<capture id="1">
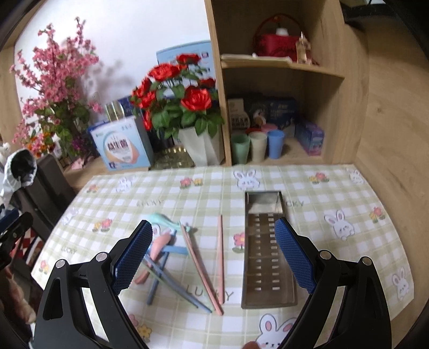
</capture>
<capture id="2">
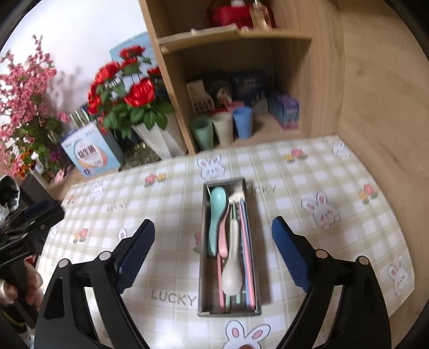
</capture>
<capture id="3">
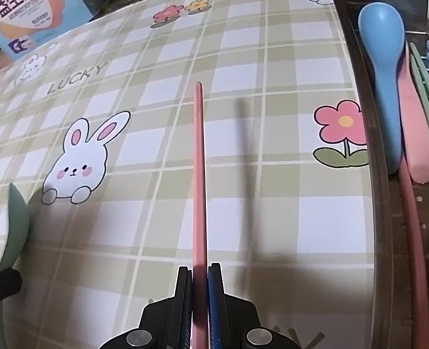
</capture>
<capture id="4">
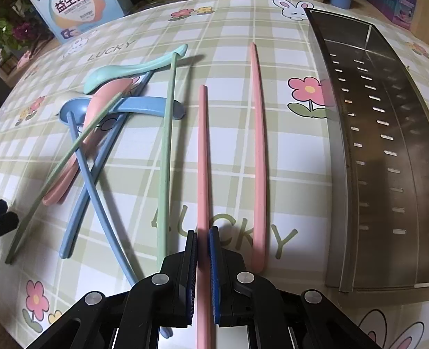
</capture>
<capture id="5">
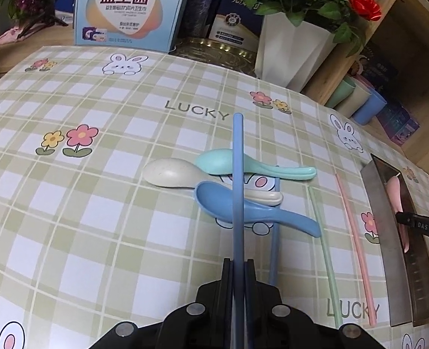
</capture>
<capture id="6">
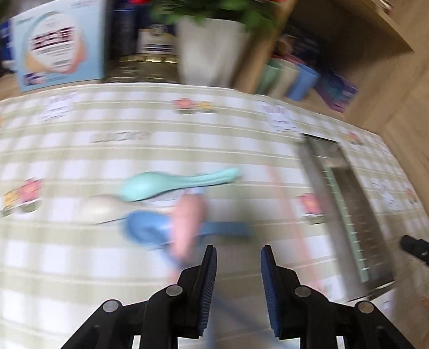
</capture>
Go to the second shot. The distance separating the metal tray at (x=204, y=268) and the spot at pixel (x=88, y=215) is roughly 46.9cm.
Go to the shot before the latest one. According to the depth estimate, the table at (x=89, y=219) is 18.7cm from the camera.
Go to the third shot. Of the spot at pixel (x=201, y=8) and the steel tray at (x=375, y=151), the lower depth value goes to the steel tray at (x=375, y=151).
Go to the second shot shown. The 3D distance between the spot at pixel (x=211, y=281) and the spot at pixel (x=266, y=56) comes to 84.4cm.
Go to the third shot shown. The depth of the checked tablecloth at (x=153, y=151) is 22.0cm.
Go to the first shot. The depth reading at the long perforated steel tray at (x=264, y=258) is 31.1cm.
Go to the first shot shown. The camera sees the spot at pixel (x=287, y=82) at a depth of 65.8cm.
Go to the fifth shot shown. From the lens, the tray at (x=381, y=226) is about 26.7cm away.
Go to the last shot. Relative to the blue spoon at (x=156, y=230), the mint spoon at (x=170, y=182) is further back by 4.3cm.
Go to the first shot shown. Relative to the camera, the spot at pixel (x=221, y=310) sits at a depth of 23.4cm.
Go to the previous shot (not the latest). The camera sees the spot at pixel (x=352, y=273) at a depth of 21.9cm.
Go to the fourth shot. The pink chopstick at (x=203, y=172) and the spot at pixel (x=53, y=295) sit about 16.6cm from each other.
